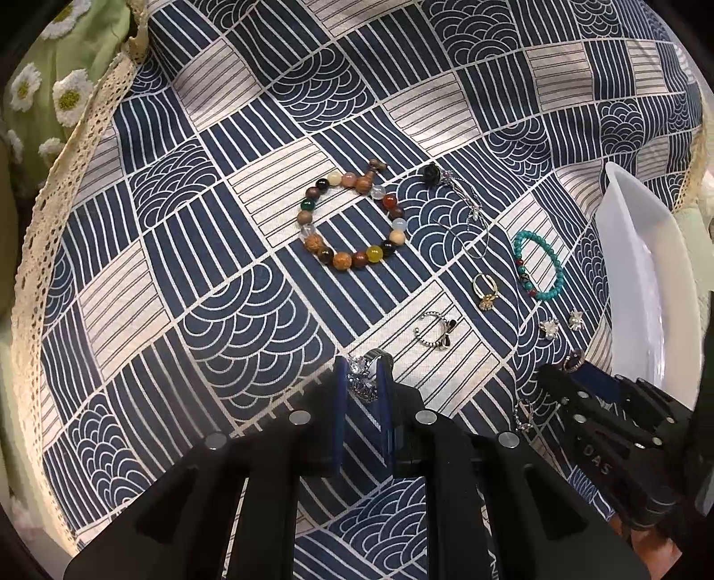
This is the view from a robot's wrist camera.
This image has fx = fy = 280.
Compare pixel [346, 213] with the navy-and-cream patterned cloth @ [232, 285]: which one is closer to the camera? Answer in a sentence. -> Pixel [346, 213] and the navy-and-cream patterned cloth @ [232, 285] differ in depth, and the closer of them is the navy-and-cream patterned cloth @ [232, 285].
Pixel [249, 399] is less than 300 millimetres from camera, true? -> Yes
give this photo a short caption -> robot gripper picking up jewelry
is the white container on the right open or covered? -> the white container is open at the top.
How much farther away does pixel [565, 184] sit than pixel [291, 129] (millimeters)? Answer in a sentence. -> How much farther pixel [565, 184] is than pixel [291, 129] from the camera: 39 millimetres.
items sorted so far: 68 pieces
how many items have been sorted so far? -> 68 pieces have been sorted so far.
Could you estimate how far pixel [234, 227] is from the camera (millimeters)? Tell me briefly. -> Measured from the camera, pixel [234, 227] is 162 millimetres away.
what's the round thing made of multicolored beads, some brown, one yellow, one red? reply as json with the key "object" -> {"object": "beaded bracelet"}
